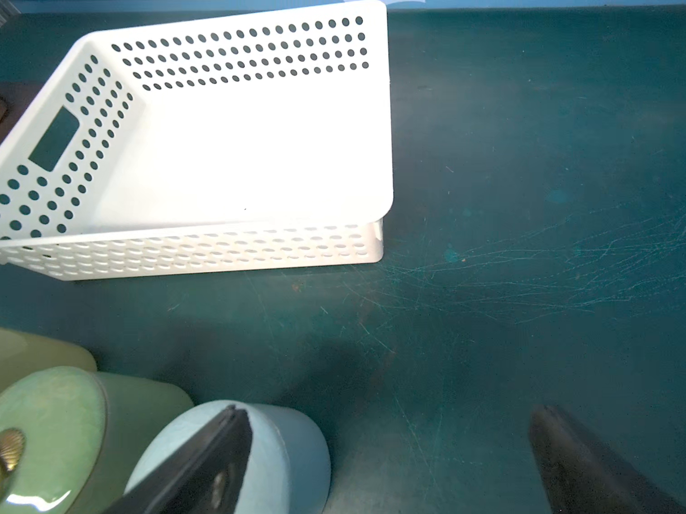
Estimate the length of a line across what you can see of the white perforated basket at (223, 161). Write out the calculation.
Actual size: about 26.5 cm
Edges: (161, 25), (176, 273)
Size in pixels = sqrt((176 - 161)^2 + (273 - 25)^2) = 248 px
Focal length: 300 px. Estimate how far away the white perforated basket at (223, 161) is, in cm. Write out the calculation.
Depth = focal length * actual size / size in pixels = 300 * 26.5 / 248 = 32.1 cm
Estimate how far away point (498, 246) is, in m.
0.28
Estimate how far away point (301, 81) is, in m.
0.39
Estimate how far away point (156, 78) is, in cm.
37.4
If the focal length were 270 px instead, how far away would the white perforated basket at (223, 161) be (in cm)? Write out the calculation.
Depth = focal length * actual size / size in pixels = 270 * 26.5 / 248 = 28.9 cm
